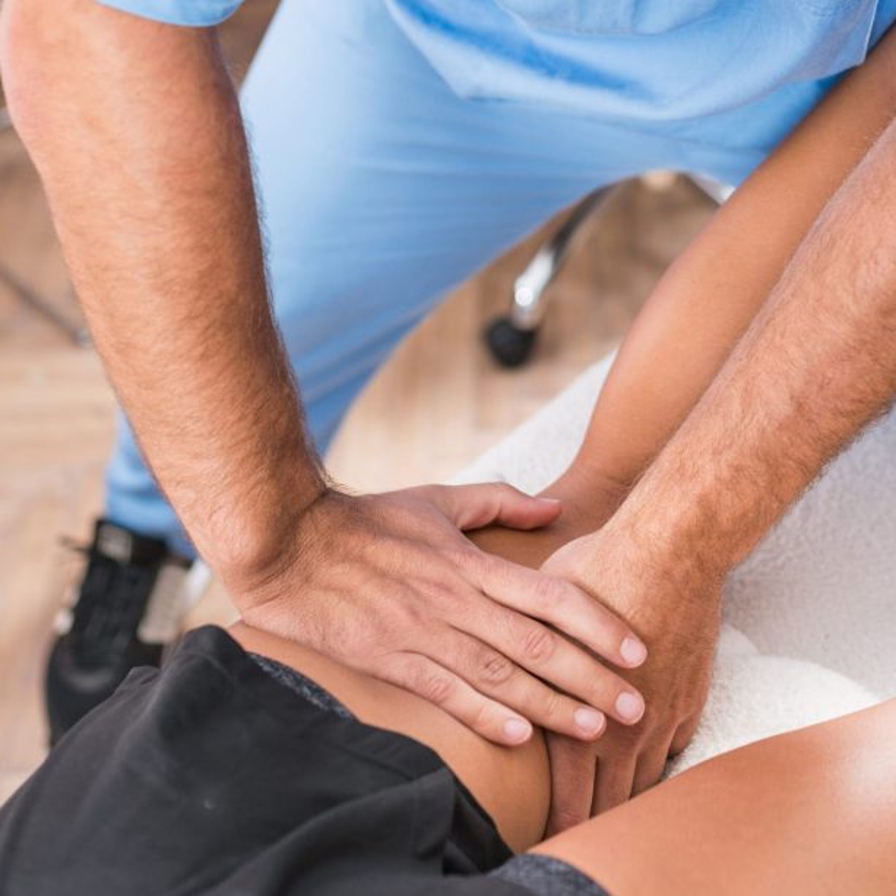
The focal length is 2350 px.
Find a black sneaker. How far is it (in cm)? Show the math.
Pixel: (114, 621)
Edge pixels: (50, 741), (158, 540)
Apparent size = √((158 − 50)² + (741 − 540)²) = 228 px
Physical size ≈ 18.6 cm
Distance from the camera = focal length × physical size ÷ apparent size = 2350 × 18.6 ÷ 228 = 191.7 cm
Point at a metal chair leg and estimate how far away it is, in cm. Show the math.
Pixel: (543, 271)
Edge pixels: (484, 341), (695, 174)
Apparent size = √((695 − 484)² + (341 − 174)²) = 269 px
Physical size ≈ 26.5 cm
Distance from the camera = focal length × physical size ÷ apparent size = 2350 × 26.5 ÷ 269 = 231.5 cm
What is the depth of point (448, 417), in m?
2.284
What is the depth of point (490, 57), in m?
1.569
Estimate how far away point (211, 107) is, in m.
1.399
